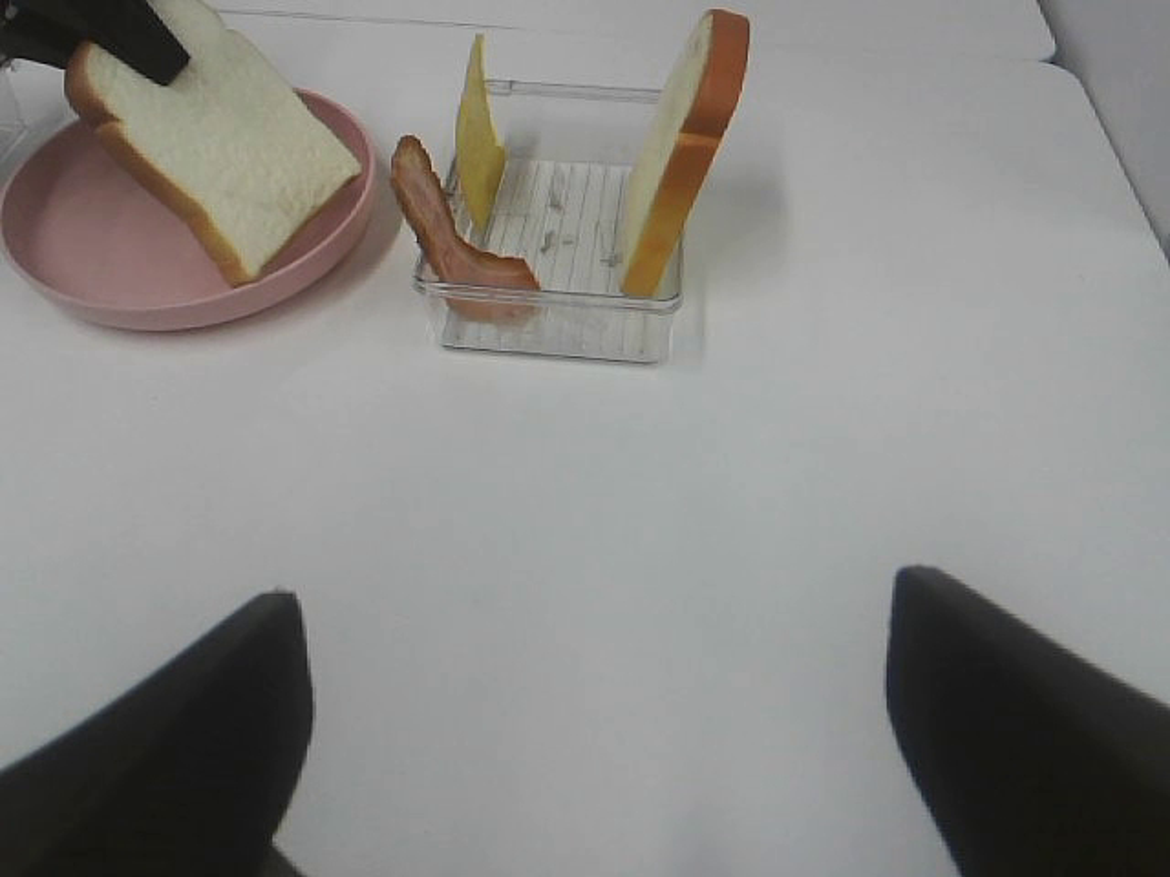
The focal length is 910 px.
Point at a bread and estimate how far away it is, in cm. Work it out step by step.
Pixel: (225, 145)
Opposite edges: (142, 186), (271, 66)
Size in pixels = √((271 - 142)² + (186 - 66)²) = 176 px
True size ≈ 9.8 cm
Distance from the camera = focal length · true size / size in pixels = 910 · 9.8 / 176 = 50.7 cm
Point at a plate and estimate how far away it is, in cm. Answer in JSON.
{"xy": [86, 236], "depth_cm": 53.3}
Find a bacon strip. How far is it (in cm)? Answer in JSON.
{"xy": [452, 256], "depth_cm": 46.1}
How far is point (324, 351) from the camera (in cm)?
48.5
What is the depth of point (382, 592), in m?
0.393
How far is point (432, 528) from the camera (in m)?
0.414
